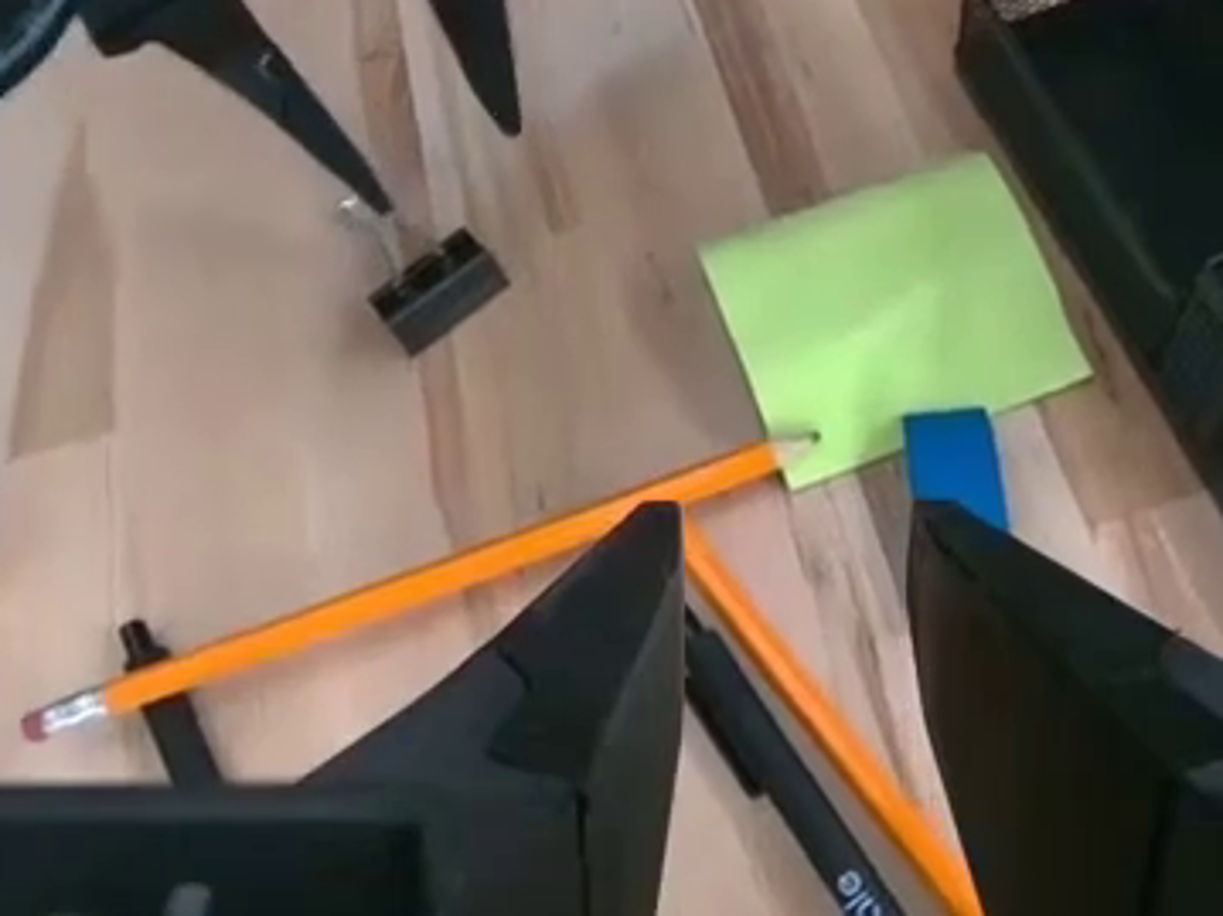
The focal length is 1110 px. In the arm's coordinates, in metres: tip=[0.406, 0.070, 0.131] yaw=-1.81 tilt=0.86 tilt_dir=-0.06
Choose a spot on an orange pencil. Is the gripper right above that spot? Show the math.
Orange pencil: pixel (901, 815)
Spot straight below the gripper: (892, 751)
Gap right in the picture ≈ 0.001 m
Gap up in the picture ≈ -0.013 m
Picture right, in the arm's axes = (cos(yaw), sin(yaw)) = (cos(-1.81), sin(-1.81)) = (-0.237, -0.972)
Picture up, in the arm's axes = (-sin(yaw), cos(yaw)) = (0.972, -0.237)
Move = gap right · picture right + gap up · picture up = 0.001 · (-0.237, -0.972) + (-0.013) · (0.972, -0.237) = (-0.013, 0.002) m
Goal = tip + move = (0.406, 0.070) + (-0.013, 0.002) = (0.393, 0.072) m
Distance to move = √((-0.013)² + 0.002²) = 0.013 m
Lined up (within 0.02 m)? 0.013 < 0.02, so yes
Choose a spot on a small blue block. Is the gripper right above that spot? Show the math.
Small blue block: pixel (952, 464)
Spot straight below the gripper: (892, 751)
Gap right in the picture ≈ 0.019 m
Gap up in the picture ≈ 0.059 m
Picture right, in the arm's axes = (cos(yaw), sin(yaw)) = (cos(-1.81), sin(-1.81)) = (-0.237, -0.972)
Picture up, in the arm's axes = (-sin(yaw), cos(yaw)) = (0.972, -0.237)
Move = gap right · picture right + gap up · picture up = 0.019 · (-0.237, -0.972) + 0.059 · (0.972, -0.237) = (0.053, -0.032) m
Goal = tip + move = (0.406, 0.070) + (0.053, -0.032) = (0.459, 0.038) m
Distance to move = √(0.053² + (-0.032)²) = 0.062 m
Lined up (within 0.02 m)? 0.062 ≥ 0.02, so no
